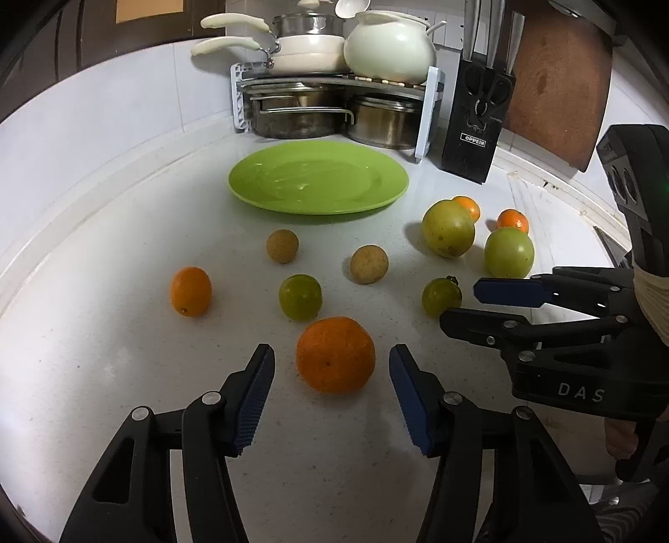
Using depth, how far is pixel (159, 167) from pixel (445, 419)?
Options: 25.4 cm | 51.9 cm | 17.7 cm | 36.3 cm
51.9 cm
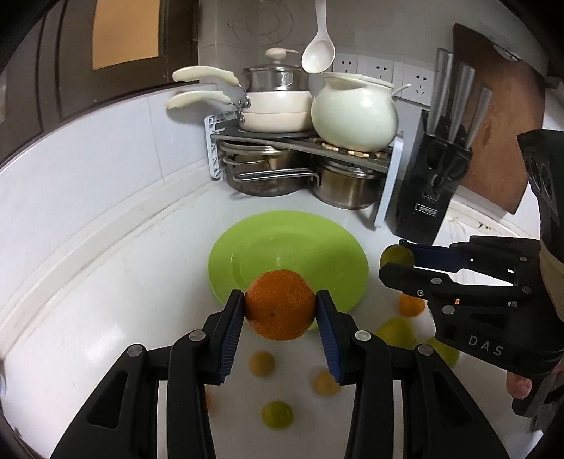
Using depth, how far is pixel (278, 358) from pixel (185, 142)?
Options: 75.3 cm | 16.4 cm | 27.2 cm | 45.3 cm
45.3 cm
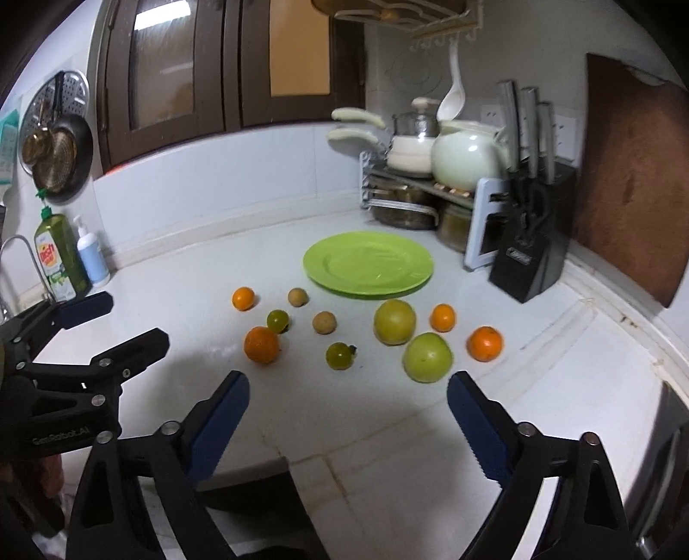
Using depth, how far is pixel (358, 338) from pixel (293, 136)?
Options: 14.7 cm | 27.8 cm | 52.5 cm
52.5 cm
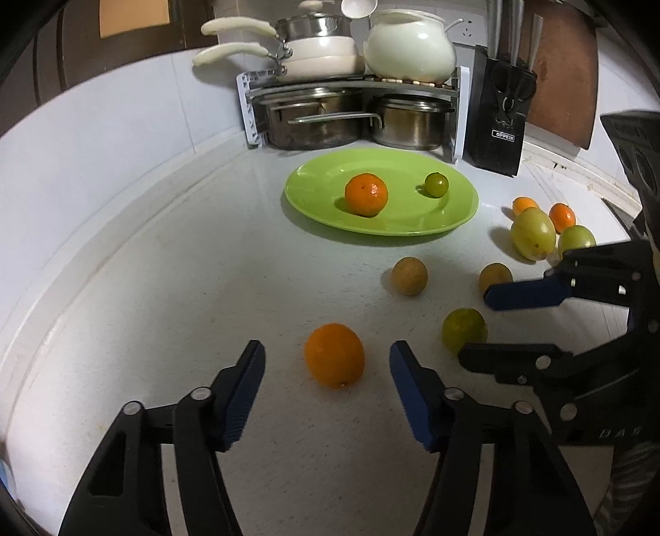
Using depth, how far is pixel (339, 452) from pixel (335, 88)?
Options: 21.0 cm | 45.5 cm | 98.6 cm
45.5 cm
